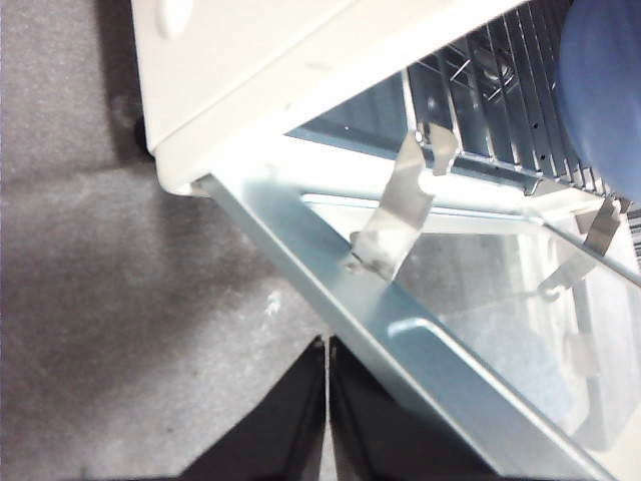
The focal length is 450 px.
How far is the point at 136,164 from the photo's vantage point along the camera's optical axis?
0.166 meters

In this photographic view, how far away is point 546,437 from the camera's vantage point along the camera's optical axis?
9.1 centimetres

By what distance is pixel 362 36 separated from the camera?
85 mm

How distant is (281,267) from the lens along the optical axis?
106mm

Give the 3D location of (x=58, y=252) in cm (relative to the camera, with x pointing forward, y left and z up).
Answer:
(14.2, 8.4, -0.3)

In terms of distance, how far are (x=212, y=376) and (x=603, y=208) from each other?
1.011ft

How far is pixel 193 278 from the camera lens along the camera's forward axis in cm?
17.3

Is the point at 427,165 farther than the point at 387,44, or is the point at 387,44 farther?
the point at 427,165

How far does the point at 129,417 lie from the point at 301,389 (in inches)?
3.32

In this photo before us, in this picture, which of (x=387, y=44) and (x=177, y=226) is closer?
(x=387, y=44)

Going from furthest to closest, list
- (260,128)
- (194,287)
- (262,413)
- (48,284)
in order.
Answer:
1. (194,287)
2. (48,284)
3. (260,128)
4. (262,413)

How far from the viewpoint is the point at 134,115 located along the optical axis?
16.9 cm

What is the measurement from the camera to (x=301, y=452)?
8.6cm

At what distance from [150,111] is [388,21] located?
0.236ft

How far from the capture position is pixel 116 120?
16.4 centimetres

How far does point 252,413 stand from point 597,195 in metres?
0.326

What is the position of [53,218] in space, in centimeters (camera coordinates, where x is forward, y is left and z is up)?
(14.3, 8.6, 0.7)

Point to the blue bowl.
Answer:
(607, 90)
